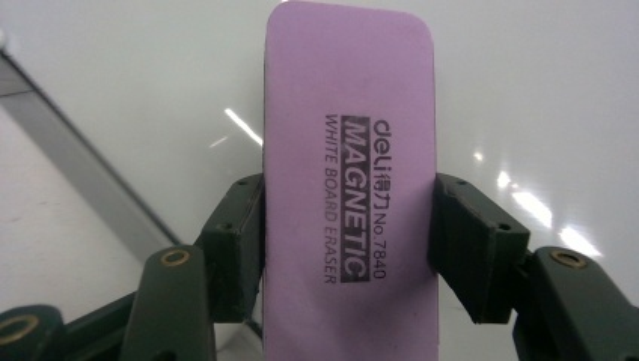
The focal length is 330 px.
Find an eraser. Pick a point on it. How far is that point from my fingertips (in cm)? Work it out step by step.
Where the fingertips would meet: pixel (344, 205), depth ≈ 11.2 cm
Eraser: pixel (351, 282), depth ≈ 9.0 cm
Forward = object depth - fingertip depth = 9.0 - 11.2 = -2.2 cm
Right of the fingertips ≈ 0.0 cm
Down from the fingertips ≈ 2.0 cm
Distance = √(forward² + right² + down²) = √((-2.2)² + 0.0² + 2.0²) = 3.0 cm
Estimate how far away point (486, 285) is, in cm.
7.2
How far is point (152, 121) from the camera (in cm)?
13.8
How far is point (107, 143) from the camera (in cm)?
14.1
